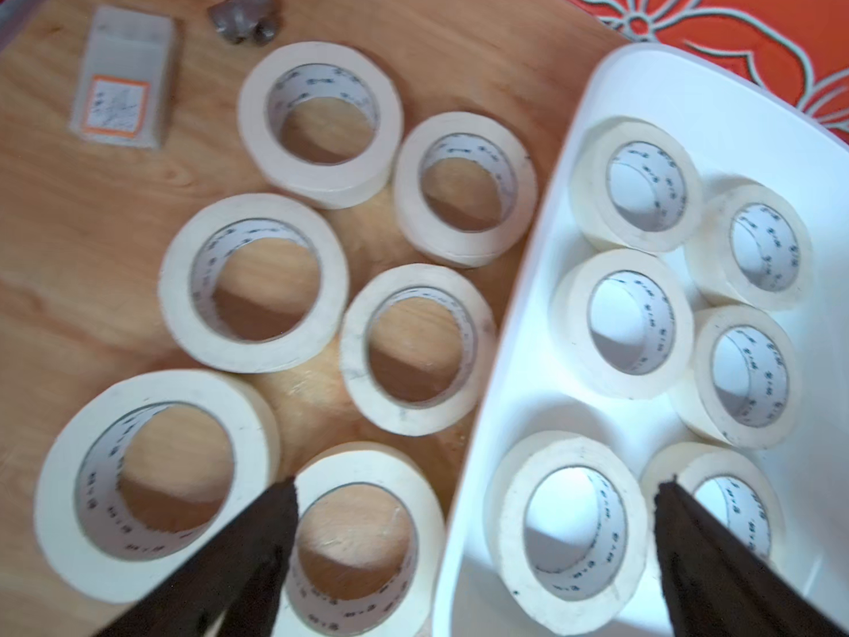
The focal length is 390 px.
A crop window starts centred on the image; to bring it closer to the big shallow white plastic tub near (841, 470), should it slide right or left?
right
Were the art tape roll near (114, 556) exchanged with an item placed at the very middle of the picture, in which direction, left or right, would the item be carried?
left
